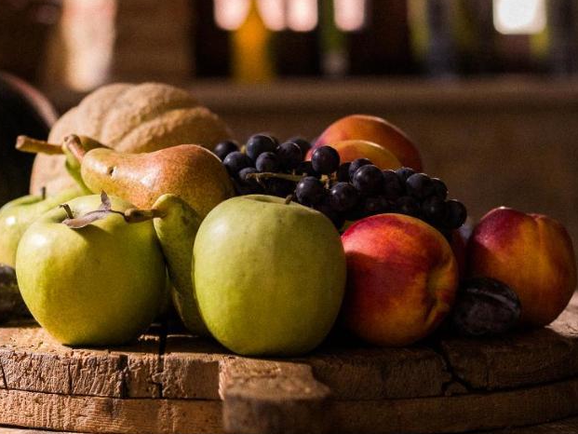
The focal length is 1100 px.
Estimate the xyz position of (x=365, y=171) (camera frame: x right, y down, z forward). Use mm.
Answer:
(64, -39, 947)

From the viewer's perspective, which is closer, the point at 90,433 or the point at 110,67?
the point at 90,433

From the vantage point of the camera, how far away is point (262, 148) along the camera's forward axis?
99cm

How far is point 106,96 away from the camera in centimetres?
116

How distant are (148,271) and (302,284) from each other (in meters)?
0.13

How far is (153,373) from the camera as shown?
0.81 meters

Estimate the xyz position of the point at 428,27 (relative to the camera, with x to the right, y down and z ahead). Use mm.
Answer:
(402, -549, 3228)

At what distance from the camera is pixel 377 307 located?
863mm

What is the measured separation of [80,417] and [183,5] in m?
2.17

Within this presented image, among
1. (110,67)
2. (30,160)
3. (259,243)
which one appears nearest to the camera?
(259,243)

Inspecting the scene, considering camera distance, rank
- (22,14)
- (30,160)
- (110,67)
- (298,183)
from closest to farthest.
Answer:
1. (298,183)
2. (30,160)
3. (22,14)
4. (110,67)

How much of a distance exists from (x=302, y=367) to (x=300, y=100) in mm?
2120

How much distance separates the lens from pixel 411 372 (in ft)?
2.75

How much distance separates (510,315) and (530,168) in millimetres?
2329

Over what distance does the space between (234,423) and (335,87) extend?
230cm

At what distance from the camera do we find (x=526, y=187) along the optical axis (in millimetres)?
3175

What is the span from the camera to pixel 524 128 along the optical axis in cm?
317

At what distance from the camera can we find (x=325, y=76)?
10.8 feet

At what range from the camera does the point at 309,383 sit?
2.42 ft

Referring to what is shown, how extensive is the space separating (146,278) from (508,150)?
242 centimetres

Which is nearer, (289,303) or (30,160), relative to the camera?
(289,303)

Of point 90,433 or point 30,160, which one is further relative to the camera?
point 30,160

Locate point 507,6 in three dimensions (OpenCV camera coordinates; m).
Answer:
(0.69, -0.67, 3.55)
